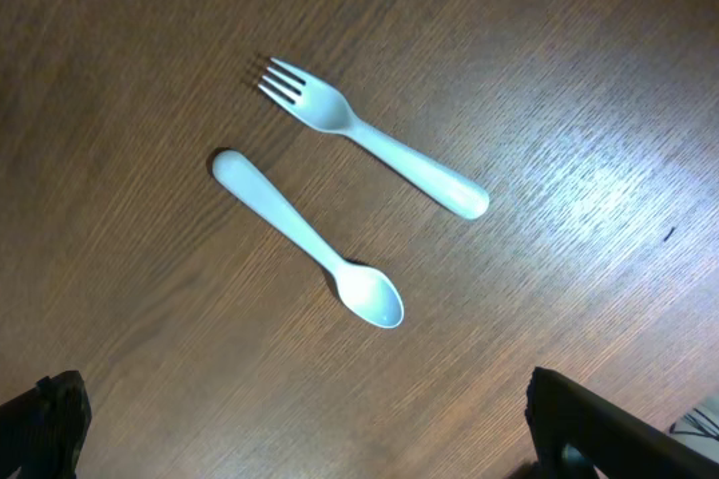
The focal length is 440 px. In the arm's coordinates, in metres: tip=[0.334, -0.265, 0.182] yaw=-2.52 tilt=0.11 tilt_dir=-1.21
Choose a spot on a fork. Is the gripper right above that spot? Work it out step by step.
Fork: pixel (298, 91)
Where the gripper would land: (290, 195)
Gap right in the image ~ 0.005 m
Gap up in the image ~ 0.063 m
Image right, in the arm's axes = (cos(yaw), sin(yaw)) = (cos(-2.52), sin(-2.52)) = (-0.813, -0.582)
Image up, in the arm's axes = (-sin(yaw), cos(yaw)) = (0.582, -0.813)
Move = gap right * image right + gap up * image up = 0.005 * (-0.813, -0.582) + 0.063 * (0.582, -0.813) = (0.033, -0.054) m
New position = tip + move = (0.334, -0.265) + (0.033, -0.054) = (0.367, -0.319) m
Distance to move = sqrt(0.033**2 + (-0.054)**2) = 0.063 m
Lined up (within 0.02 m)? 0.063 >= 0.02, so no
